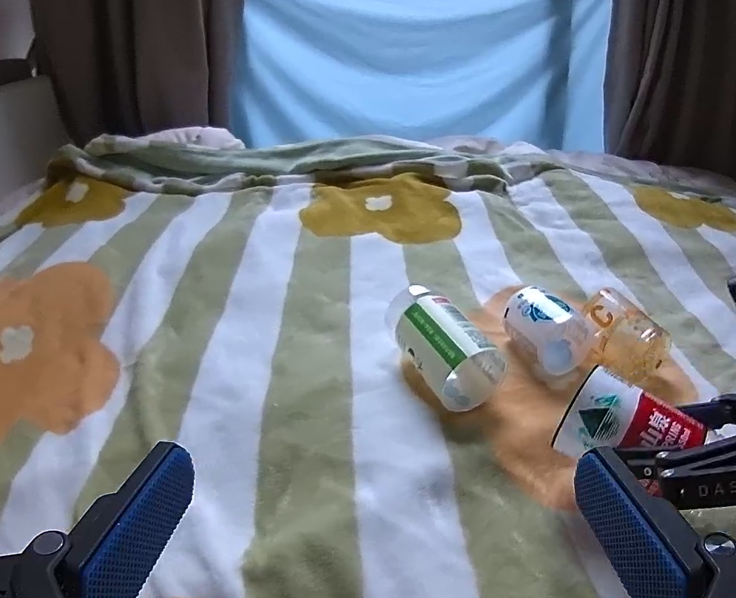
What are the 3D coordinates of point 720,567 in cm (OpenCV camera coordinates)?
(6.1, 4.6, 5.1)

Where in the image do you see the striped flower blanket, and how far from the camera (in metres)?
[254,384], 0.379 metres

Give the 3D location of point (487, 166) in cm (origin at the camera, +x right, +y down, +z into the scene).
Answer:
(21.4, -24.3, 78.7)

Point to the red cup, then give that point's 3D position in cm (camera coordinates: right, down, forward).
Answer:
(629, 420), at (15.4, 7.1, 23.1)

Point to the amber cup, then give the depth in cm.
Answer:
(627, 336), 35.6 cm

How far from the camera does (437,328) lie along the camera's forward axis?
0.360 metres

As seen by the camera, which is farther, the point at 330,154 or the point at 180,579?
the point at 330,154

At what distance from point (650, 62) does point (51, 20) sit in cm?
158.0

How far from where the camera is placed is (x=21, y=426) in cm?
30.6

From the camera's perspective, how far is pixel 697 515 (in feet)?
0.758

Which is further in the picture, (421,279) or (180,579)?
(421,279)

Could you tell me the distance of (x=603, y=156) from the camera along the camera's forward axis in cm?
102.5

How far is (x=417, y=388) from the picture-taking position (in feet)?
1.236

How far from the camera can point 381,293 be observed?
1.683ft

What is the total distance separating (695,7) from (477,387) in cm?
130.5

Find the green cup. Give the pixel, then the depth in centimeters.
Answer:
(444, 347), 34.5 centimeters

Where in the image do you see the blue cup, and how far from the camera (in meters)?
(546, 328), 0.375 meters

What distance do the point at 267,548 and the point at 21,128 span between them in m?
1.073

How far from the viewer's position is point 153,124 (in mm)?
973

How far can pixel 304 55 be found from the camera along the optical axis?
1.115 meters

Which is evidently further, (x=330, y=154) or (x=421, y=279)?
(x=330, y=154)

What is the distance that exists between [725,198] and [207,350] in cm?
112.9
